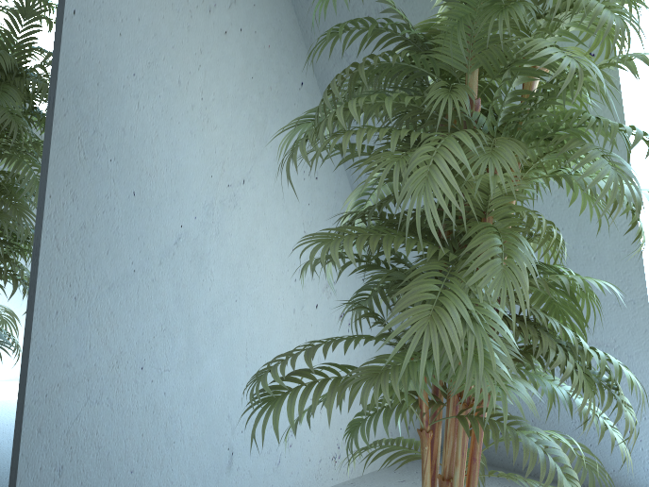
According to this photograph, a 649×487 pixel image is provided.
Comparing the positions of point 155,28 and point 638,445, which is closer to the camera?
point 155,28

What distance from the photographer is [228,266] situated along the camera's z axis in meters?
2.78

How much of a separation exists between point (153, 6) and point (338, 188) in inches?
42.6

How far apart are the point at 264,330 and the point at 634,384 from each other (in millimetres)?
1510

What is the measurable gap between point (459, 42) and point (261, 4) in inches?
48.2

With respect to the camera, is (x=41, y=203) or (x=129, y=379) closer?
(x=41, y=203)

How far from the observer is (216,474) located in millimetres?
2835

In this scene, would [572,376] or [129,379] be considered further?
[129,379]

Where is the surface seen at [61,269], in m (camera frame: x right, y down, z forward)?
(-0.70, 0.07, 2.27)

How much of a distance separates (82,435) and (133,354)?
261 millimetres

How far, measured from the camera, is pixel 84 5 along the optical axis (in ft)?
7.34

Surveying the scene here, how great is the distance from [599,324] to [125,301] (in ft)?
5.43

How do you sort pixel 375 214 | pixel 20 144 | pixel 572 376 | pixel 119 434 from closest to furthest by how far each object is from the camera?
pixel 572 376 < pixel 375 214 < pixel 20 144 < pixel 119 434

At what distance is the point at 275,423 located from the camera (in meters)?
1.63

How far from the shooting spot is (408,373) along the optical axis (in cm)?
172

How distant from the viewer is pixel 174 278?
2594mm

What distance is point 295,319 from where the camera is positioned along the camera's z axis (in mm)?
3091

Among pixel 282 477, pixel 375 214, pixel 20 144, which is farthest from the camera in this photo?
pixel 282 477

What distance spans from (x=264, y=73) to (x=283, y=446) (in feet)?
4.42

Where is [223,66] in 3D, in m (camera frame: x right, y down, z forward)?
(-0.32, -0.57, 2.67)

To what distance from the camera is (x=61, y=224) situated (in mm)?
2257

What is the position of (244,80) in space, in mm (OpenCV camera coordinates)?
(-263, -538, 2754)

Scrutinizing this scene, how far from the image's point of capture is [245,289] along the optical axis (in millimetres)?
2859
